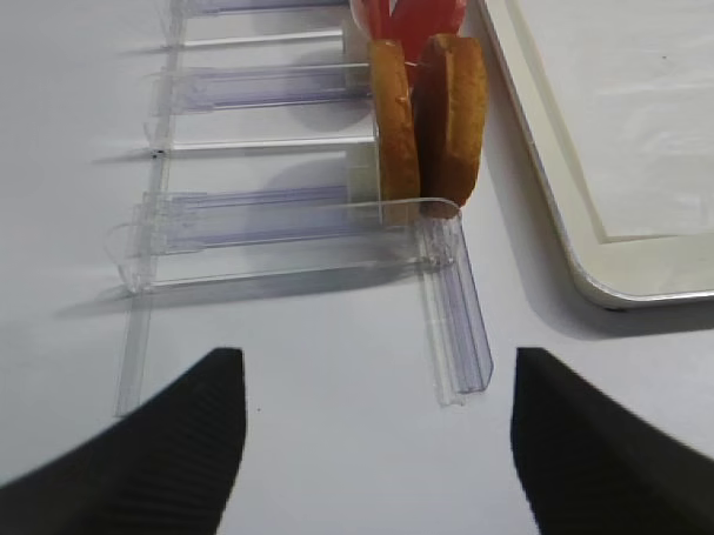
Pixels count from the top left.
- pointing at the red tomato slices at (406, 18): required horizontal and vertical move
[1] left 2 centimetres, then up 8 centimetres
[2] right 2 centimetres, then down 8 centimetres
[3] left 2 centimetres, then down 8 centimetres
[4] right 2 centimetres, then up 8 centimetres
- [4]
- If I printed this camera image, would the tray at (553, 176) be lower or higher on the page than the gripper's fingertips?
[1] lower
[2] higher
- [2]
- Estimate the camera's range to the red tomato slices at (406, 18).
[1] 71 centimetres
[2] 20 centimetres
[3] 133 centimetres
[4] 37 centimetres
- [4]
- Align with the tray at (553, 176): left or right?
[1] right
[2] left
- [1]
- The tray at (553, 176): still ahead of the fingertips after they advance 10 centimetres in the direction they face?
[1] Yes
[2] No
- [1]
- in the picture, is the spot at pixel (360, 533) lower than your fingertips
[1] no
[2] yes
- [2]
